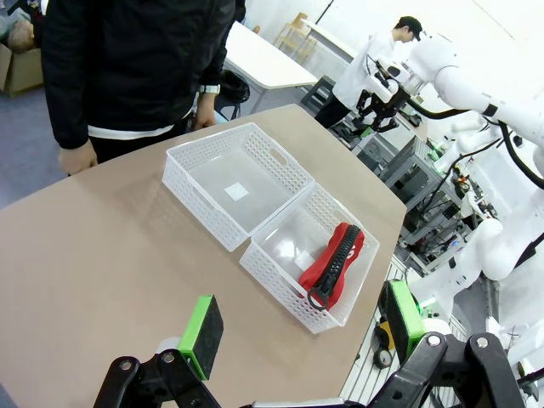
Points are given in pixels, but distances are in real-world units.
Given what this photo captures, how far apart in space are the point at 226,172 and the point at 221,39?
319 mm

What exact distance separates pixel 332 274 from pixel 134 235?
339 millimetres

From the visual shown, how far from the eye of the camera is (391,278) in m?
0.973

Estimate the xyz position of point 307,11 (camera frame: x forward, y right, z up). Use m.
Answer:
(3.239, 0.429, 2.422)

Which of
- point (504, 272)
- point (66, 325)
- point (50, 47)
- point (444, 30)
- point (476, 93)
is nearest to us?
point (66, 325)

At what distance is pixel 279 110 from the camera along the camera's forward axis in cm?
102.7

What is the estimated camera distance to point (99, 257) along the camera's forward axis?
0.409 meters

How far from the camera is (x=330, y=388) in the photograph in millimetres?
467

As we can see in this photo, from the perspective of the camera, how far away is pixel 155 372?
3.66 inches

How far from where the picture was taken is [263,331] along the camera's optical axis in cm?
48.1

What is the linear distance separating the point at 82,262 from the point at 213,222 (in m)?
0.234

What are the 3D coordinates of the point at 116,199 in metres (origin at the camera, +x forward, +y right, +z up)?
(0.486, -0.269, 0.016)

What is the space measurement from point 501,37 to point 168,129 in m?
3.647

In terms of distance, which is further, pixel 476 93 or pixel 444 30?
pixel 444 30

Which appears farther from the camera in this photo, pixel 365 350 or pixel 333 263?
pixel 365 350

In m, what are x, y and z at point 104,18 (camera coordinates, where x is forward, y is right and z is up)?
(0.404, -0.288, 0.329)

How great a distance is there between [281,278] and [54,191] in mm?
410

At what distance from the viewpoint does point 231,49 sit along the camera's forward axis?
3.996 feet

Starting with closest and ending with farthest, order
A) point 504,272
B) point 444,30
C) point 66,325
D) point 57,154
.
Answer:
point 66,325
point 504,272
point 57,154
point 444,30

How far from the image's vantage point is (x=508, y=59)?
7.912ft

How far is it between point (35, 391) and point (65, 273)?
0.581ft

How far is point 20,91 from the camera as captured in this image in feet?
4.997
